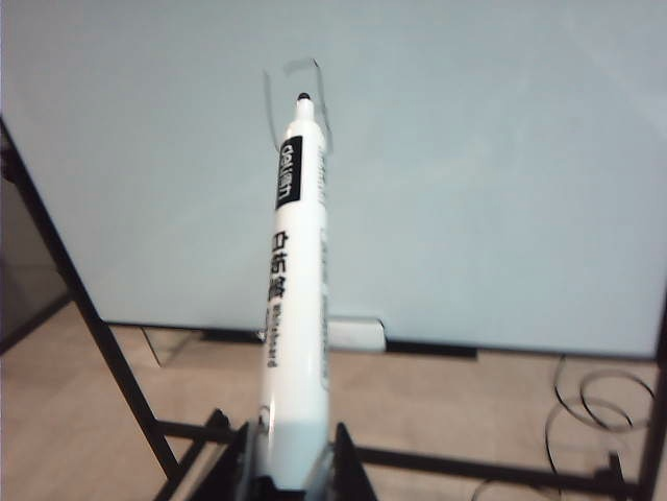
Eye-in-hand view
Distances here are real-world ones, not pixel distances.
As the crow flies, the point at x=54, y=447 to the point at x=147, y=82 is 165 centimeters.
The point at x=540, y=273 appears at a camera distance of 76 centimeters.
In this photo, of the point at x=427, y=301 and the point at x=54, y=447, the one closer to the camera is the point at x=427, y=301.
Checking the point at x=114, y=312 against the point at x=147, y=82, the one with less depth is the point at x=147, y=82.
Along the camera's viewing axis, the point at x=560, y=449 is 140 centimeters out.
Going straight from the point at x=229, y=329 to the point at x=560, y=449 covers 104 centimeters.
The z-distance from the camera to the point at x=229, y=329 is 105 centimeters.
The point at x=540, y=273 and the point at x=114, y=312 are 96 centimeters apart.
